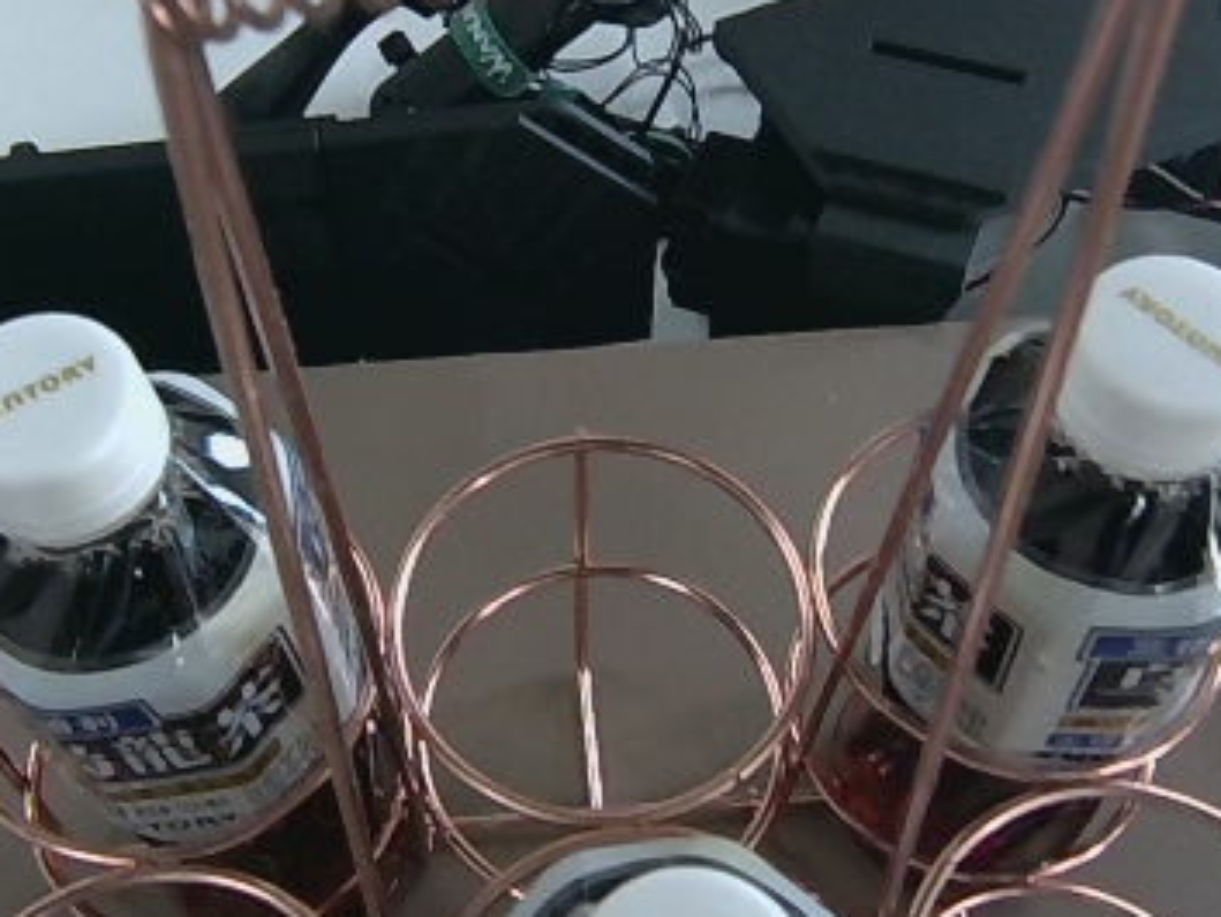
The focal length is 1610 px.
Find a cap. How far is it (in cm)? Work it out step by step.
Position in the image: (53, 427)
Edges: (0, 325), (102, 530)
Size in pixels = sqrt((102 - 0)^2 + (530 - 325)^2) = 229 px
Actual size ≈ 3.4 cm
Distance from the camera = focal length * actual size / size in pixels = 1610 * 3.4 / 229 = 23.9 cm
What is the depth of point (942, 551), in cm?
27.5
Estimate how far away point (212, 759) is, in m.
0.264
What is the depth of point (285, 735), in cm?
27.5
